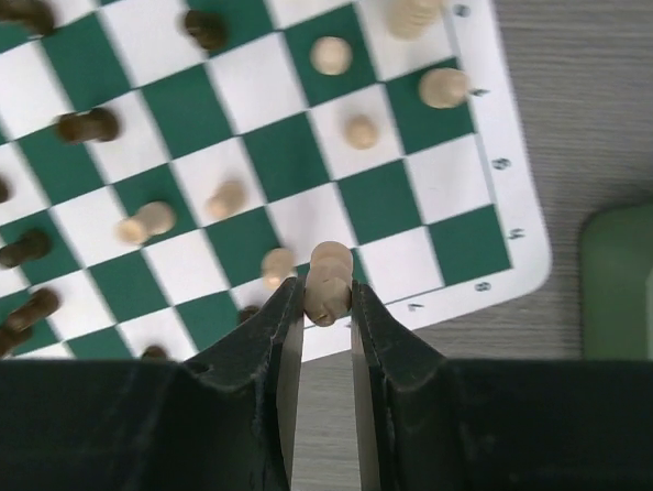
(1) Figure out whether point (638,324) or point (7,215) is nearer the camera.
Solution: point (638,324)
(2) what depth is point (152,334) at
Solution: 251 mm
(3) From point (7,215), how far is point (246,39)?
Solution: 160 mm
